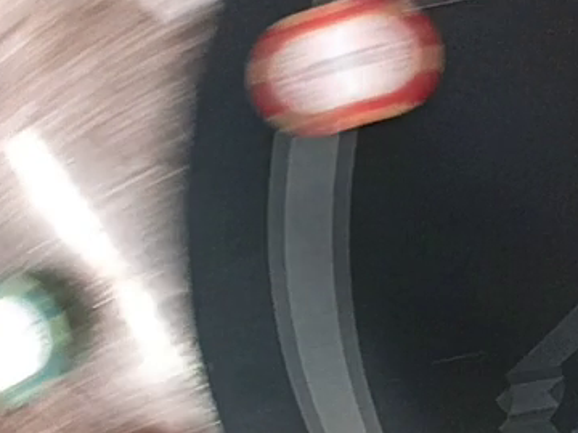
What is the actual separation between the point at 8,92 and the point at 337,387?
0.512 ft

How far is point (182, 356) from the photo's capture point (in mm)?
179

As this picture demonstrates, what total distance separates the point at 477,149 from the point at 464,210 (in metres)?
0.02

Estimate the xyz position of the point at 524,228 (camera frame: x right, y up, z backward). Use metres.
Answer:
(0.076, -0.004, -0.166)

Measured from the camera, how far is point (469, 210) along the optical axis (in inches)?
6.58

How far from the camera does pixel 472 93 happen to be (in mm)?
166

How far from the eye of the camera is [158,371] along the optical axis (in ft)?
0.59

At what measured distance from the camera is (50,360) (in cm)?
15.1

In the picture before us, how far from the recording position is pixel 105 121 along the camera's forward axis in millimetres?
178

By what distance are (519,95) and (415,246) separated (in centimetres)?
6.0

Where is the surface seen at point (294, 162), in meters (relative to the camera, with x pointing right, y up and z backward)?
(0.002, 0.017, -0.171)

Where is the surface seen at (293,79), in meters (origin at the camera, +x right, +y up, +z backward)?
(0.001, 0.041, -0.162)

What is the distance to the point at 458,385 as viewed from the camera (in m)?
0.17

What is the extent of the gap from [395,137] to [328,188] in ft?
0.09

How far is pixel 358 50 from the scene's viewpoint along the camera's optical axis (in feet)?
0.52

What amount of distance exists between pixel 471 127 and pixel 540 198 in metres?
0.03

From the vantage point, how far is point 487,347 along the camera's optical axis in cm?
16.8

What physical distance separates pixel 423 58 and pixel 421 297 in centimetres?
7.5
